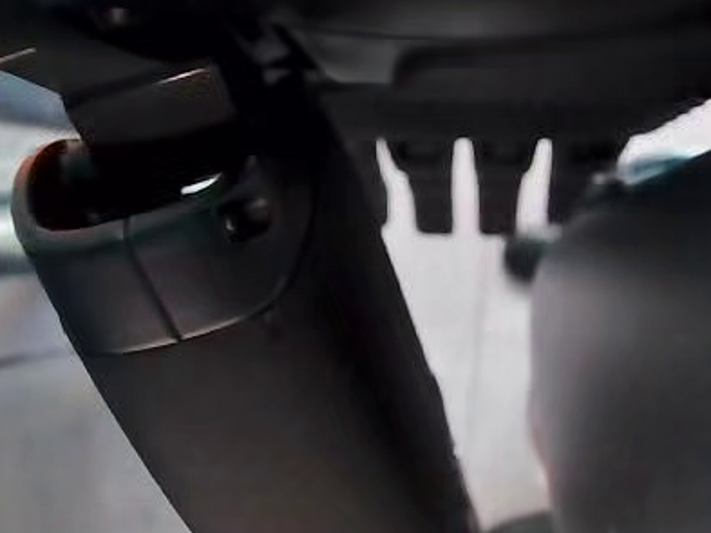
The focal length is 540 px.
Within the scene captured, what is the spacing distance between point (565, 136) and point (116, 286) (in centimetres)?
5.6

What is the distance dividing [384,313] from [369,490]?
2.5 cm

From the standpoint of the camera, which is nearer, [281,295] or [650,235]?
[281,295]

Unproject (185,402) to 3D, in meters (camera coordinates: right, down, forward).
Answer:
(-0.019, 0.016, 0.065)

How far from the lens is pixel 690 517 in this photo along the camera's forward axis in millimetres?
82

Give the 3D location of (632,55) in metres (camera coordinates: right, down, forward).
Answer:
(0.026, -0.020, 0.051)

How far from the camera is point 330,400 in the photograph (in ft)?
0.222

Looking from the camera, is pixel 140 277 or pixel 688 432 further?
pixel 688 432

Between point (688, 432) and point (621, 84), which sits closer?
point (621, 84)

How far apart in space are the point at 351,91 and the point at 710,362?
66 millimetres

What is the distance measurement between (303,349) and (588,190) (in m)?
0.081

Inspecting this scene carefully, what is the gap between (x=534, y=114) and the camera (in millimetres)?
67

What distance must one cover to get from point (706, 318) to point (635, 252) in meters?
0.026

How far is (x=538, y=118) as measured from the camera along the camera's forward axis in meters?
0.067

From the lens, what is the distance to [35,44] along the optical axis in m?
0.056

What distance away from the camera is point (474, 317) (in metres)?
0.564

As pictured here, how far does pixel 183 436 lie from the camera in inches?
2.65

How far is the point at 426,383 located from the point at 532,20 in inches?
2.05

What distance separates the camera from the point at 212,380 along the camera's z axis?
6.4 cm

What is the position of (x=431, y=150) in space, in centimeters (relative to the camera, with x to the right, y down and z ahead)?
(1.4, -2.1, 10.1)

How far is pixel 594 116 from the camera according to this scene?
6.4cm
